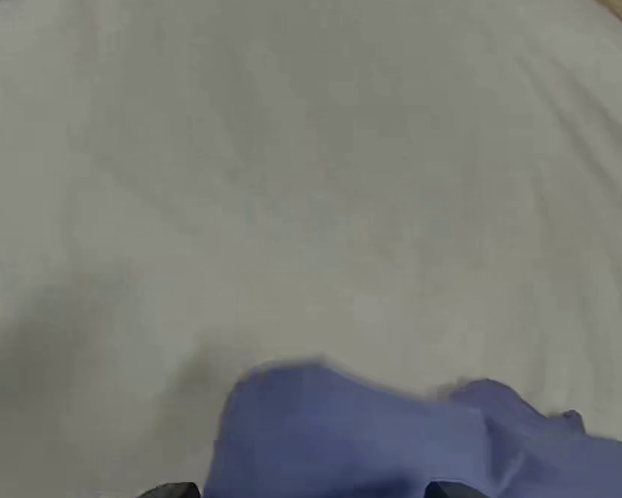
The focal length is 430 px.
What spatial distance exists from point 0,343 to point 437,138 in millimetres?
289

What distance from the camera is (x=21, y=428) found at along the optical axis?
0.154 m

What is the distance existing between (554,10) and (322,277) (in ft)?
1.844

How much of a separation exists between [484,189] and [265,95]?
156 mm

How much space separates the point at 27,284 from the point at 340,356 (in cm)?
16.2

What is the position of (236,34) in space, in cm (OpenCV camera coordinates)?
(-5.4, -16.1, 29.3)

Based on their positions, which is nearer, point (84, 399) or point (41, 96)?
point (84, 399)

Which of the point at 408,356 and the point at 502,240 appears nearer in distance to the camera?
the point at 408,356

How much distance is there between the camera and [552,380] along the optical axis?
0.715 ft

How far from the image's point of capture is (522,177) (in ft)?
0.937

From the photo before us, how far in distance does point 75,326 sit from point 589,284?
0.315 m

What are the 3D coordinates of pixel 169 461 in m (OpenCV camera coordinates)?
(-0.062, 0.092, 0.163)

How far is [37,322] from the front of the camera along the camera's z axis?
0.581ft

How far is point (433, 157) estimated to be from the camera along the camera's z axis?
0.272m

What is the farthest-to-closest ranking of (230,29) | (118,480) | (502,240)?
(230,29) → (502,240) → (118,480)

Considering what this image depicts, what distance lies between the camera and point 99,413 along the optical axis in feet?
0.545

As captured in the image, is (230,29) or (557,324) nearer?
(557,324)

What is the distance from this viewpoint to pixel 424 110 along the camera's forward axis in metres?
0.292

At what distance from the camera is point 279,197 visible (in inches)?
9.21

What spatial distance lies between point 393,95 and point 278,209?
133 millimetres

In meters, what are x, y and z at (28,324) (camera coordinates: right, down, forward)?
(-0.137, 0.033, 0.176)

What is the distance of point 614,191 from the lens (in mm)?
310

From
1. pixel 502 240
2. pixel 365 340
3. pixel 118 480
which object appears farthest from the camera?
pixel 502 240
